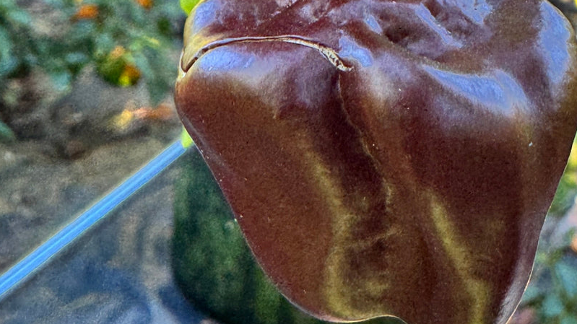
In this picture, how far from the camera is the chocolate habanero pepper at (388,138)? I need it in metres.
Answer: 0.164 m
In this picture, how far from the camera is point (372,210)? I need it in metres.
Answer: 0.177 m
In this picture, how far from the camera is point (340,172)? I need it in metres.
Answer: 0.172 m
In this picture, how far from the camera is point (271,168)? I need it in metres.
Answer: 0.170 m
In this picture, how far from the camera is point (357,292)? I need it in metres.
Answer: 0.182 m
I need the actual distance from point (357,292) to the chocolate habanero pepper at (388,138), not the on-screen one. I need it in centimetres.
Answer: 2.9 cm
